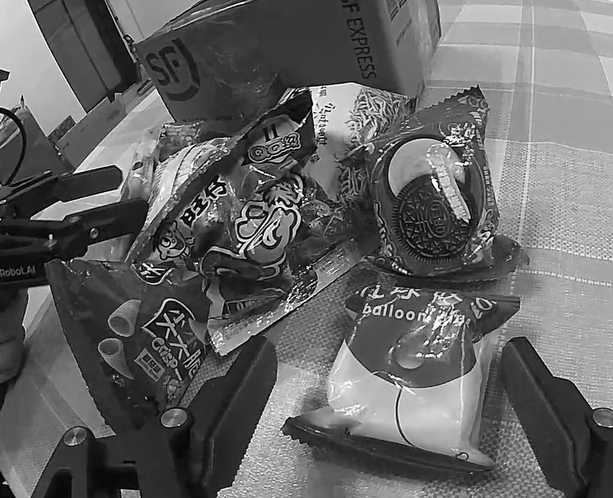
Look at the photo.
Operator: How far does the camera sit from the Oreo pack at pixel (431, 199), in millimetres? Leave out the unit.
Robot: 124
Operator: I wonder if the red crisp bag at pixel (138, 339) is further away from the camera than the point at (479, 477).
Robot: Yes
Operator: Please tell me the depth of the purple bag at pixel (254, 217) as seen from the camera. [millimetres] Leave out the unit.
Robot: 131
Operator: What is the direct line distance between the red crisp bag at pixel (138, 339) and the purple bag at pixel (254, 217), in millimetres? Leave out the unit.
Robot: 65
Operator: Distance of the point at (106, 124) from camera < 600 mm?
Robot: No
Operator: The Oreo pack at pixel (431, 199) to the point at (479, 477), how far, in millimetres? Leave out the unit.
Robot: 96
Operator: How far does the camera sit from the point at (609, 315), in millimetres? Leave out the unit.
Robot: 105
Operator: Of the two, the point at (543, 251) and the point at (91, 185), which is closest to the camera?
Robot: point at (543, 251)
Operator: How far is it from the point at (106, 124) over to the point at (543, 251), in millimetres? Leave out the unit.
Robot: 1652
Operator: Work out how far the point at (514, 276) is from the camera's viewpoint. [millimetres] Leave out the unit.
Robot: 132
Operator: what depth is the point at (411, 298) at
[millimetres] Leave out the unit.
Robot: 115
